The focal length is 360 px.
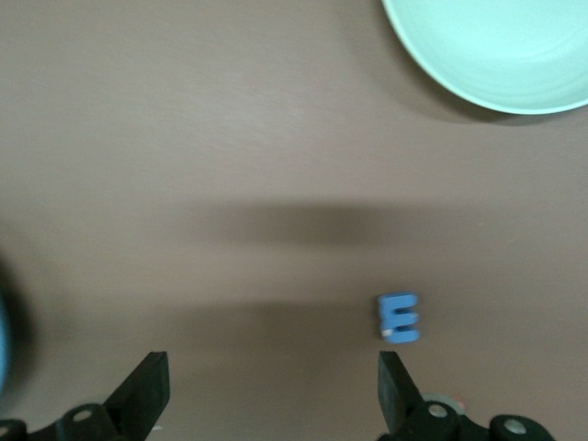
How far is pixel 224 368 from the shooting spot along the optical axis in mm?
267

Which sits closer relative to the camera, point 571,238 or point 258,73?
point 258,73

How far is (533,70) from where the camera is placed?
0.228 meters

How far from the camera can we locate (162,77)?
0.231 meters

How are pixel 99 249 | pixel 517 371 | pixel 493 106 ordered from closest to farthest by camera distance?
pixel 493 106 → pixel 99 249 → pixel 517 371

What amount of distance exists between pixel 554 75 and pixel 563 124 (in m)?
0.036

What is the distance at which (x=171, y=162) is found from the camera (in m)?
0.240

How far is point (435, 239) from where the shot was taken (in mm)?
255

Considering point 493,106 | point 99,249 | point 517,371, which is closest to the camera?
point 493,106

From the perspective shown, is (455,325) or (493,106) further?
(455,325)

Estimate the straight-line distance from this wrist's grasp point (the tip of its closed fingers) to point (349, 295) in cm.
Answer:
10.8

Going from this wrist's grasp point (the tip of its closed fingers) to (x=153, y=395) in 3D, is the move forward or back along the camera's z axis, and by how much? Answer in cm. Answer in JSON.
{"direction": "back", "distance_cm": 2.9}

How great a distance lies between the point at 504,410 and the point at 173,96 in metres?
0.342

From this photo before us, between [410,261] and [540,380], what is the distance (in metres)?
0.147

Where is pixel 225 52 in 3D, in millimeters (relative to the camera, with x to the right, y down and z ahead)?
(-46, -111, 229)

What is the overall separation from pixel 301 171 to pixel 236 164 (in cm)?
4.4

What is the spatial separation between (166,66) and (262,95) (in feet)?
0.211

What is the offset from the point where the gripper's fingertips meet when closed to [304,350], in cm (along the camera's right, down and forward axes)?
(1.6, 3.2, 10.2)

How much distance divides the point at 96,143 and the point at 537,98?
28.7 centimetres

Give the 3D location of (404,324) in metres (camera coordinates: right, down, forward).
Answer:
(0.080, 0.074, 0.262)

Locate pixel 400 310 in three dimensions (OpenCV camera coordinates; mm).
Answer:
(76, 64, 262)

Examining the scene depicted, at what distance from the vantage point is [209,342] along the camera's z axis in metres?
0.263

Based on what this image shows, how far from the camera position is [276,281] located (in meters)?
0.257

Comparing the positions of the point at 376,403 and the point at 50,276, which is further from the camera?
the point at 376,403

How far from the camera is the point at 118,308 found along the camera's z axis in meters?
0.256

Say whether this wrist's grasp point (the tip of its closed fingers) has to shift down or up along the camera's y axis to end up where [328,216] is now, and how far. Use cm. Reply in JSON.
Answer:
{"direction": "up", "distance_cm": 6.8}

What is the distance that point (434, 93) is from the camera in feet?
0.778
